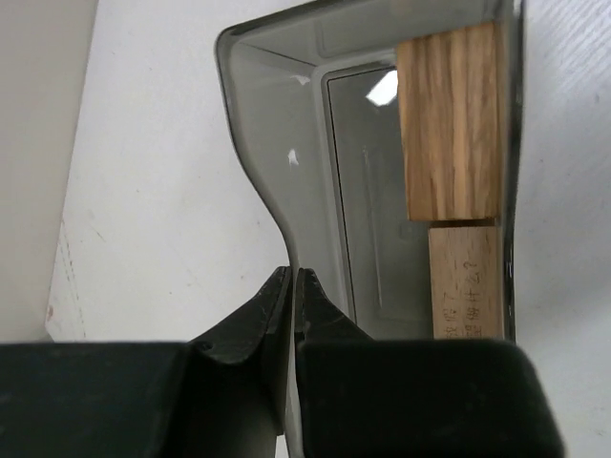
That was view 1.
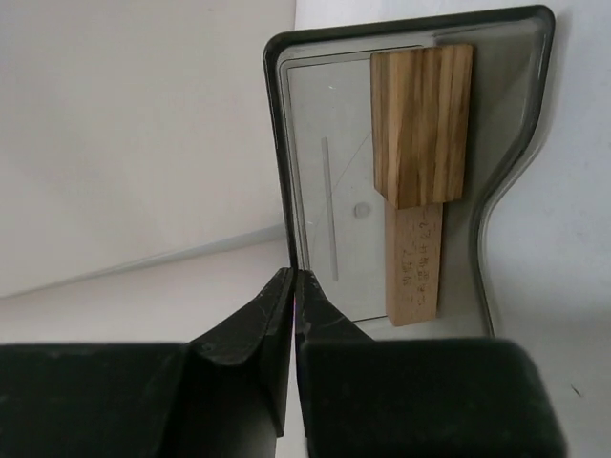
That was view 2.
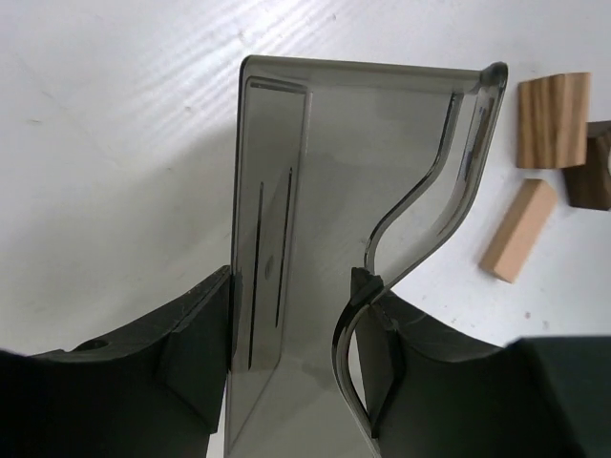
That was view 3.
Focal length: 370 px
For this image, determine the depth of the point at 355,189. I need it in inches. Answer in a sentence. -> The point at 355,189 appears at a camera distance of 6.0 inches.
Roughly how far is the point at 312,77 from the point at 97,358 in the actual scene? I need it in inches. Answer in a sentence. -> The direct distance between the point at 312,77 and the point at 97,358 works out to 3.9 inches.
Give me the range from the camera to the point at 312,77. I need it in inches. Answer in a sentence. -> Relative to the camera, the point at 312,77 sits at a depth of 4.7 inches.
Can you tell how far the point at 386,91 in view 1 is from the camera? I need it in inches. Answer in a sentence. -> In camera coordinates, the point at 386,91 in view 1 has a depth of 6.3 inches.
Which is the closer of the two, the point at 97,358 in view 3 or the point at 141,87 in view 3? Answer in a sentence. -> Measured from the camera, the closer of the point at 97,358 in view 3 and the point at 141,87 in view 3 is the point at 97,358 in view 3.
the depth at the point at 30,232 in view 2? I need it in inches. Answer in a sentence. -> The distance between the camera and the point at 30,232 in view 2 comes out to 18.8 inches.
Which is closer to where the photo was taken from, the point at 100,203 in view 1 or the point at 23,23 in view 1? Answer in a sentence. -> Weighing the point at 100,203 in view 1 against the point at 23,23 in view 1 for camera distance, the nearer is the point at 23,23 in view 1.
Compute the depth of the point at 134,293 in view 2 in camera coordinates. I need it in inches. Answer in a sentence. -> The point at 134,293 in view 2 has a depth from the camera of 26.0 inches.
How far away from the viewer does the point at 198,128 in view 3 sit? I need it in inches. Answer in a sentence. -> The distance between the lens and the point at 198,128 in view 3 is 7.2 inches.
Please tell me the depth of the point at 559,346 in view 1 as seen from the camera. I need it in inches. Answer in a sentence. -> The camera is separated from the point at 559,346 in view 1 by 5.8 inches.
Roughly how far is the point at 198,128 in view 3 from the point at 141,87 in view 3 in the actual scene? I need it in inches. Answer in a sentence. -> The Euclidean distance from the point at 198,128 in view 3 to the point at 141,87 in view 3 measures 1.2 inches.
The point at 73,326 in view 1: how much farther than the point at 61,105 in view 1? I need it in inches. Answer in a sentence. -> From the viewpoint, the point at 73,326 in view 1 is farther than the point at 61,105 in view 1 by approximately 7.0 inches.
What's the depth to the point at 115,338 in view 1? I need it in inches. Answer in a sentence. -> The point at 115,338 in view 1 has a depth from the camera of 16.0 inches.
